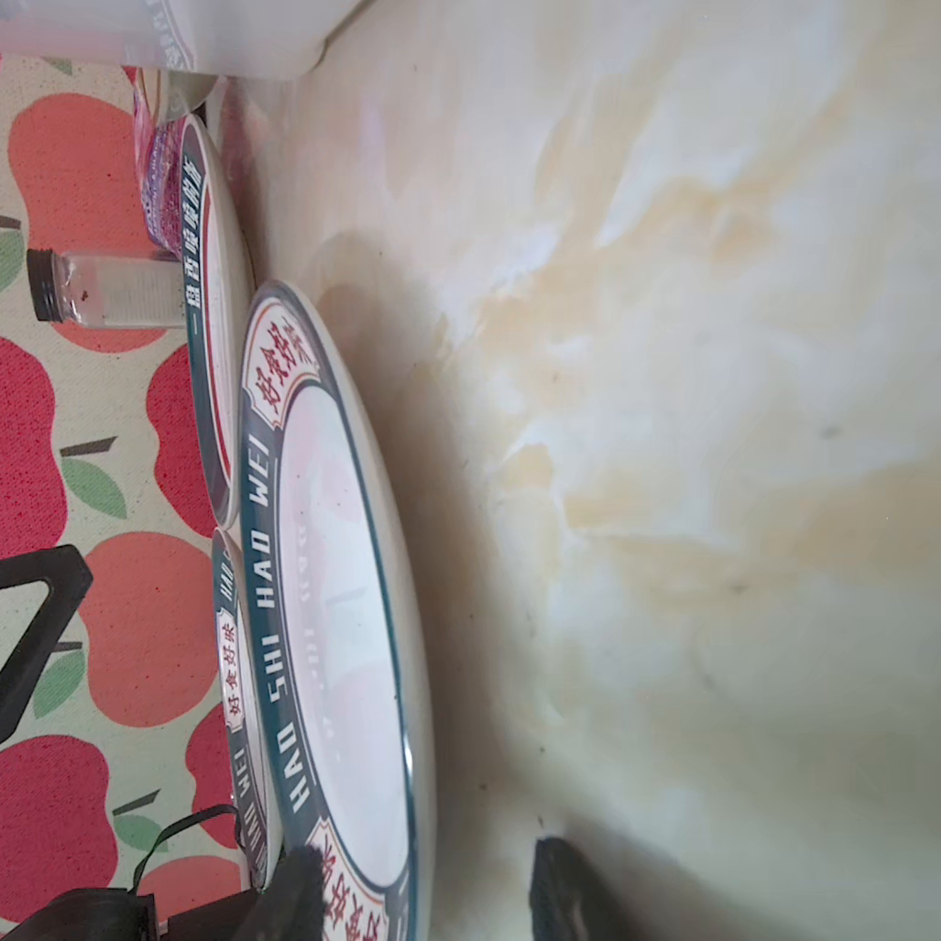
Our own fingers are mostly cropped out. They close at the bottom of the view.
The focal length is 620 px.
To be in line with the glossy teal-rimmed round white plate located at (345, 608), the fingertips should slide 23 mm to the left.
The remaining forward travel before the fingers are even with the glossy teal-rimmed round white plate located at (345, 608) is 89 mm.
